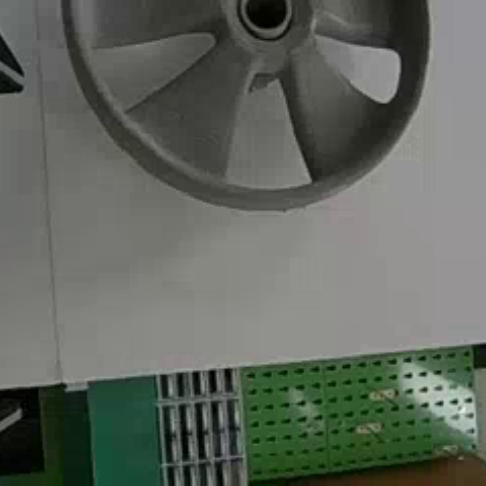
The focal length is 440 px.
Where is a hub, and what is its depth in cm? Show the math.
Location: (272, 23)
Endpoints: (244, 20), (290, 20)
Span in the image = 290 - 244 = 46 px
True span ≈ 3.5 cm
Distance from the camera = focal length × true span / span in the image = 440 × 3.5 / 46 = 33.5 cm
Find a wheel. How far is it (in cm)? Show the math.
Location: (173, 132)
Endpoints: (92, 105), (416, 105)
Span in the image = 416 - 92 = 324 px
True span ≈ 25.3 cm
Distance from the camera = focal length × true span / span in the image = 440 × 25.3 / 324 = 34.4 cm
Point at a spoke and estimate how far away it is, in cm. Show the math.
Location: (132, 23)
Endpoints: (94, 24), (213, 24)
Span in the image = 213 - 94 = 119 px
True span ≈ 8.8 cm
Distance from the camera = focal length × true span / span in the image = 440 × 8.8 / 119 = 32.5 cm
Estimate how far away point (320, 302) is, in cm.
44.0
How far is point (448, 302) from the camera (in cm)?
45.3
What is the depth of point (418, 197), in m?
0.45
